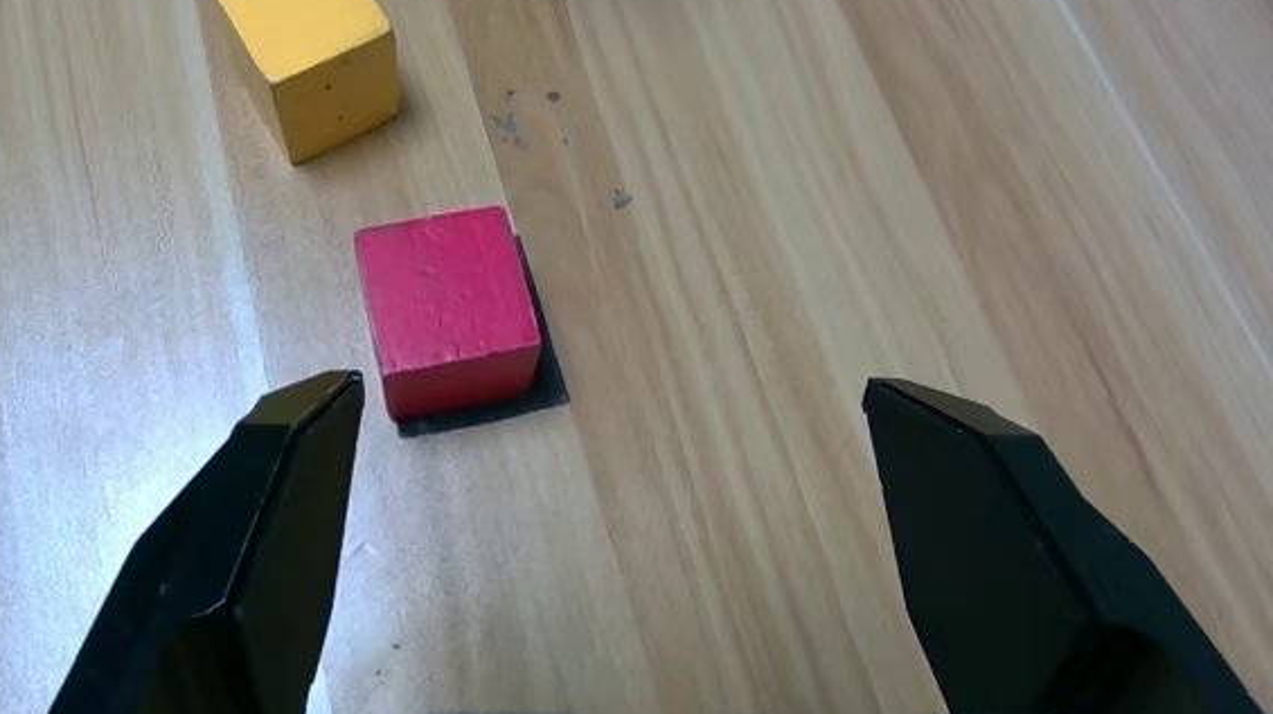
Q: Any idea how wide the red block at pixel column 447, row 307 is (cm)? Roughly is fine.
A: 4 cm
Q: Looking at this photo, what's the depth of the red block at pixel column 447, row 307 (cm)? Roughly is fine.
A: 22 cm
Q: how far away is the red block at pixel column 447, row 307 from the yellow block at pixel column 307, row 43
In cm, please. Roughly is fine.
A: 9 cm
